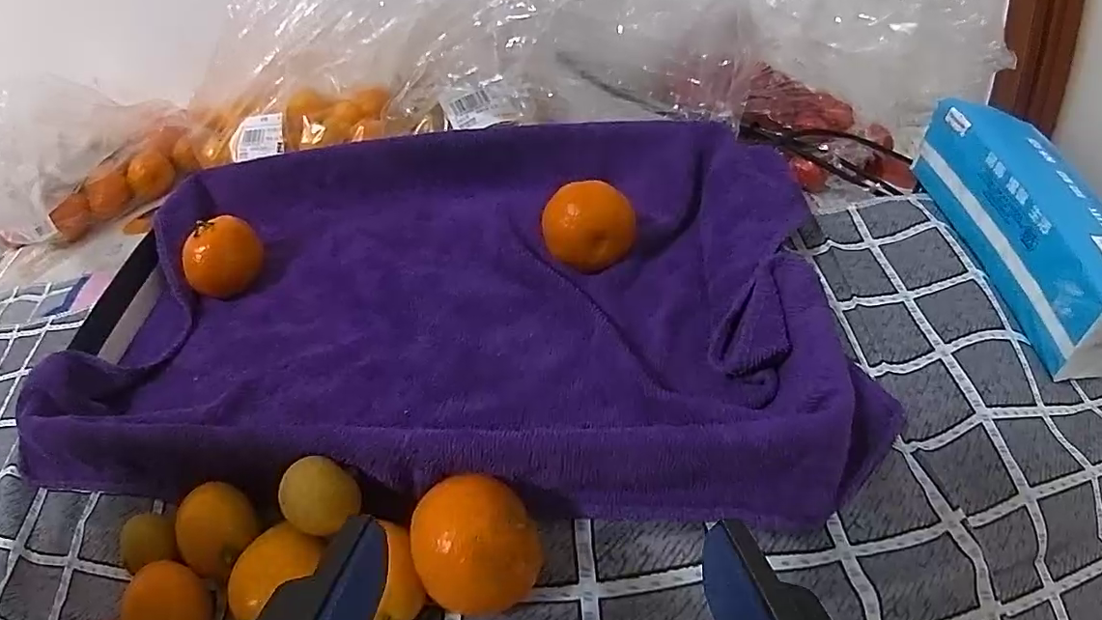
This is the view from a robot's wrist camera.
Question: Find the true width of the large orange near x=475, y=543.
Answer: Approximately 3.5 centimetres.

Question: Distance of the large orange near x=475, y=543 relative to the blue tissue pack near x=1017, y=241?
Answer: Roughly 27.1 centimetres.

Question: Say the depth of the large orange near x=475, y=543.
Answer: It's about 15.4 centimetres away.

